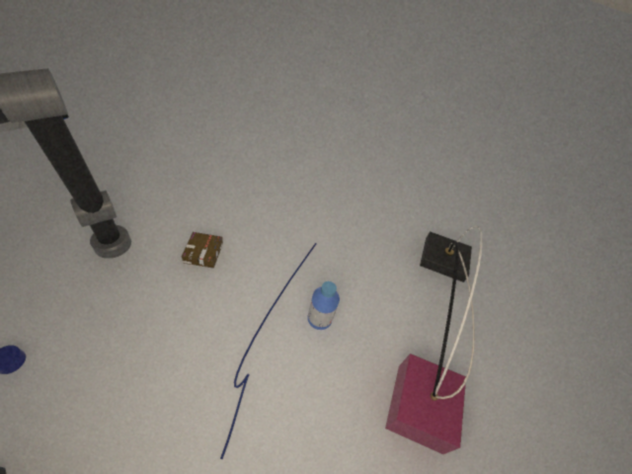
Operator: Which has the larger depth value, pixel (194, 256) or the bottle at (323, 306)? Answer in a sentence.
Robot: Of pixel (194, 256) and the bottle at (323, 306), the more remote from the camera is pixel (194, 256).
Operator: Where along the depth axis is the box at (202, 250), counting from the camera? Answer in a sentence.
Robot: The box at (202, 250) is at a depth of 823 mm.
Operator: is pixel (406, 429) more distant from the lens than pixel (93, 26)
(yes/no)
Robot: No.
Operator: Estimate the distance between the camera and pixel (23, 357). Answer in a sentence.
Robot: Relative to the camera, pixel (23, 357) sits at a depth of 640 mm.
Operator: Give the depth of pixel (547, 233) relative to the camera. Answer in a sentence.
Robot: The distance from the camera to pixel (547, 233) is 1065 mm.
Operator: How far does the camera sit from pixel (477, 214)? Answer in a sentence.
Robot: The estimated depth of pixel (477, 214) from the camera is 1079 mm.
Operator: how far away is pixel (536, 169) from the camera in this shot
Answer in a sentence.
Robot: Pixel (536, 169) sits 1286 mm from the camera.
